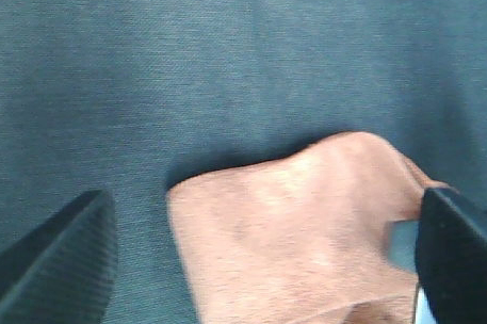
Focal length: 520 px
Prompt: how far to the cloth at (281,239) from the fingertips
Give it in mm. Just the number.
Response: 212

